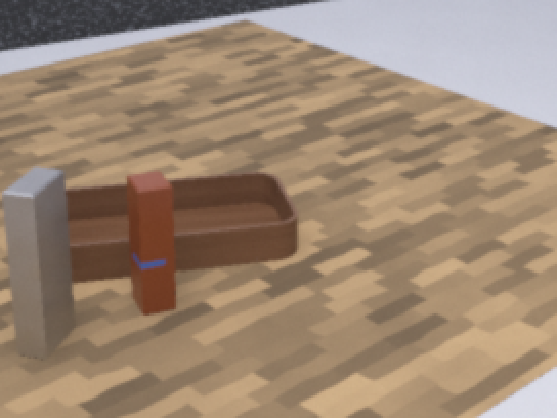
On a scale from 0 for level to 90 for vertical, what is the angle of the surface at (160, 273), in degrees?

90

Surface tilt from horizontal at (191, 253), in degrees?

90

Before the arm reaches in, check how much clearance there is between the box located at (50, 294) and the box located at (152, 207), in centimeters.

2.7

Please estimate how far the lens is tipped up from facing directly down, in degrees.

64

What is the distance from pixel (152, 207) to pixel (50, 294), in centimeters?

5.0

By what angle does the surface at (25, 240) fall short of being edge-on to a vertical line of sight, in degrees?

0

